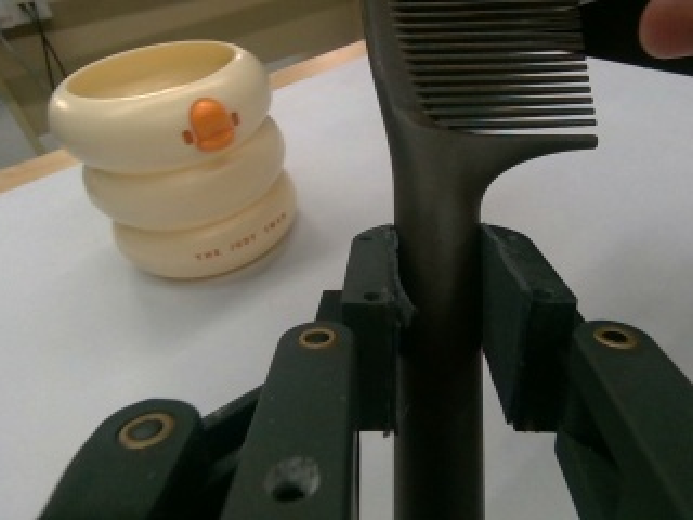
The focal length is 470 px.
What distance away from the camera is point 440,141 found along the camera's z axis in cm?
8.9

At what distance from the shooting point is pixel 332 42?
1.694 meters

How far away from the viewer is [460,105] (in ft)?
0.308

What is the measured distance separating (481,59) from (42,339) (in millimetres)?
247

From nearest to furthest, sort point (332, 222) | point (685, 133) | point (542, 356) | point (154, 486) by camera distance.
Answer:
point (154, 486), point (542, 356), point (332, 222), point (685, 133)

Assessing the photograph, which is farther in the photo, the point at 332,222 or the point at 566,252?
the point at 332,222

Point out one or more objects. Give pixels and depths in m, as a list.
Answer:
- cream holder [170,163]: 0.214 m
- black comb [438,217]: 0.090 m

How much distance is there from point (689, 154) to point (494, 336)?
30.4 cm

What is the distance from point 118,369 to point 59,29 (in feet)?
4.651

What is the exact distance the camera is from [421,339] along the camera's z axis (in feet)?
0.295

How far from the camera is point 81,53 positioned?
1.349 meters

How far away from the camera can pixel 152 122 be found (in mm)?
203

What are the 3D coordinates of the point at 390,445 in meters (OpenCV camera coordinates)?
(0.017, 0.070, 0.177)

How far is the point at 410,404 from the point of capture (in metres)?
0.089

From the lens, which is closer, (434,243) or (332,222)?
(434,243)

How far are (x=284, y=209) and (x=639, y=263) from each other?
7.51 inches

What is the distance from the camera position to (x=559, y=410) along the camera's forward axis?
0.078m

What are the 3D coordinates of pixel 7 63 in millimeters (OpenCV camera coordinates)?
(-867, -505, 1289)
